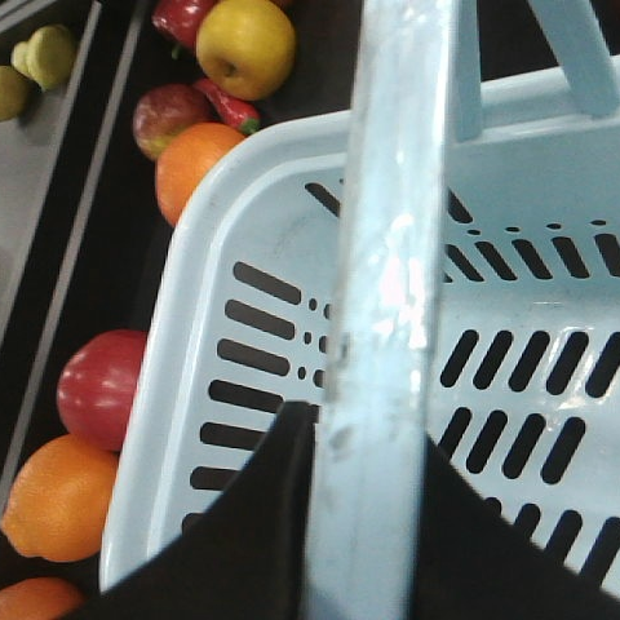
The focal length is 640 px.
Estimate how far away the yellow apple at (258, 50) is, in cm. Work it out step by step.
Real span ≈ 7.8 cm
Endpoints: (196, 50), (295, 50)
Span in the image = 295 − 196 = 99 px
Depth = focal length × real span / span in the image = 640 × 7.8 / 99 = 50.4 cm
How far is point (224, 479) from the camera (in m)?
0.246
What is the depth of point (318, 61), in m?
0.530
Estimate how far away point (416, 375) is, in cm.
7.6
